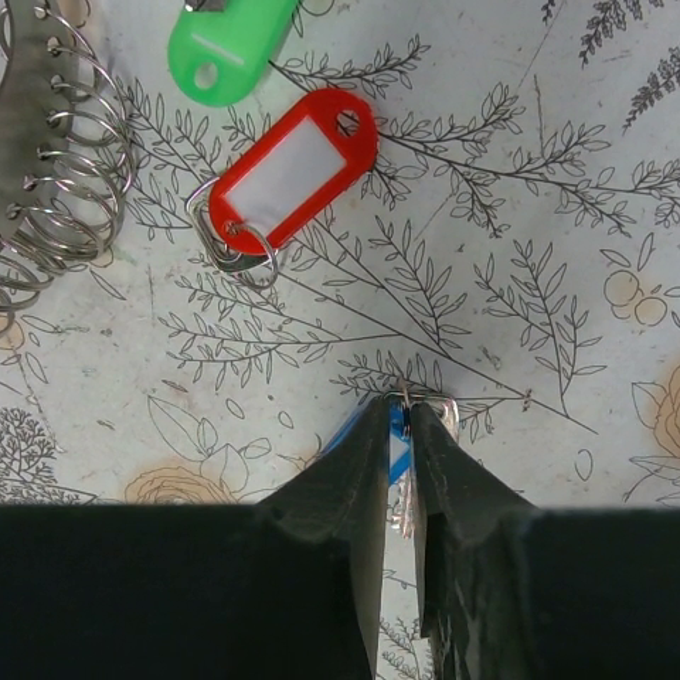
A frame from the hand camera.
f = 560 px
<question>Compared with the right side of the image, does the left side show less or more of the bright green tag at column 218, row 50?</question>
<answer>more</answer>
<question>If a grasp were aimed at the exact centre of this view, on which side of the bright green tag at column 218, row 50 would the gripper close, left or right?</question>
<answer>right</answer>
